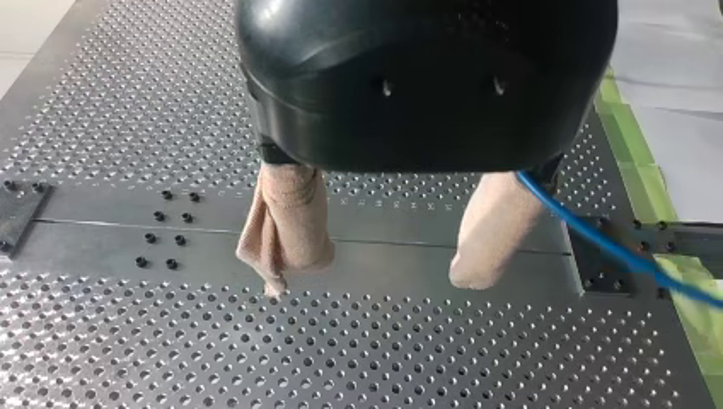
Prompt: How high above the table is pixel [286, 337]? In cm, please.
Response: 0.0 cm

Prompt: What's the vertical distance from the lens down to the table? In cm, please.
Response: 45.5 cm

